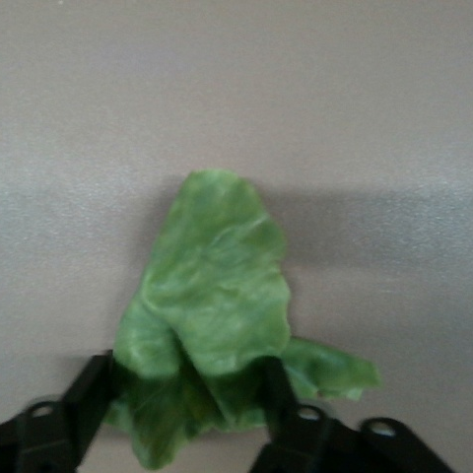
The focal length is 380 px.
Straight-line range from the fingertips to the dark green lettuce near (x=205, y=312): 50 millimeters.
